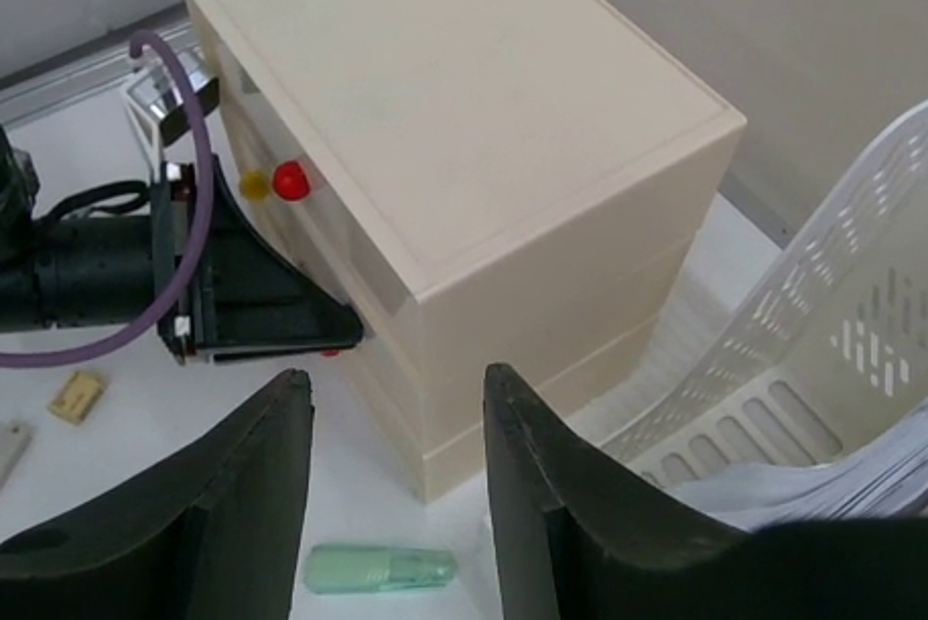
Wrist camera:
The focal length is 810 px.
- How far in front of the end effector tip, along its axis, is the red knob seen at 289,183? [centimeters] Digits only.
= 19.6
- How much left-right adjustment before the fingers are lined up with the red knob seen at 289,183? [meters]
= left 0.058
